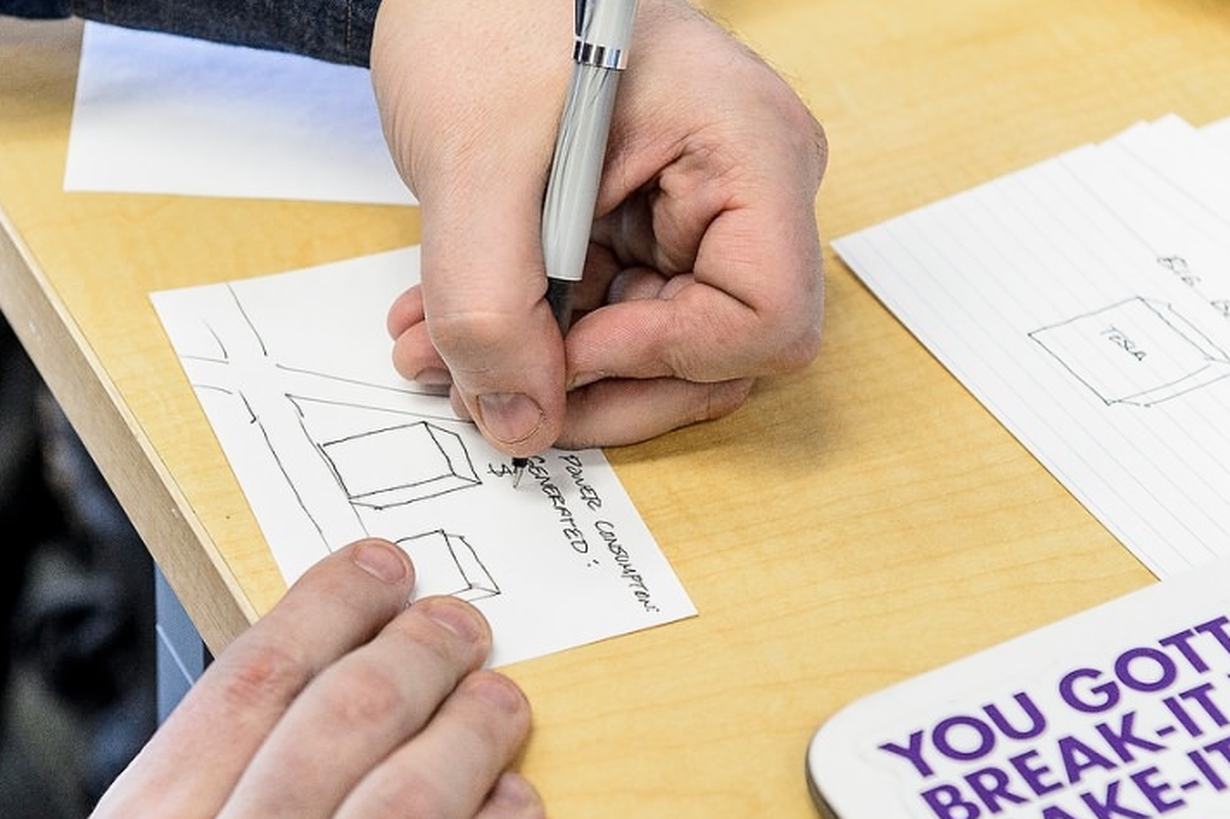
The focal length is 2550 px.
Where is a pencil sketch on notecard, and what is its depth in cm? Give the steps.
Pixel: (410, 463)
Endpoints: (161, 292), (659, 622)
Size in pixels = √((659 − 161)² + (622 − 292)²) = 597 px
Physical size ≈ 11.4 cm
Depth = focal length × physical size ÷ size in pixels = 2550 × 11.4 ÷ 597 = 48.7 cm
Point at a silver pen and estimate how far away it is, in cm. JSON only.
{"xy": [603, 25], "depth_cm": 47.1}
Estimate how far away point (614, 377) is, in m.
0.49
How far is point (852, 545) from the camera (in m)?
0.48
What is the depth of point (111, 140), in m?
0.55
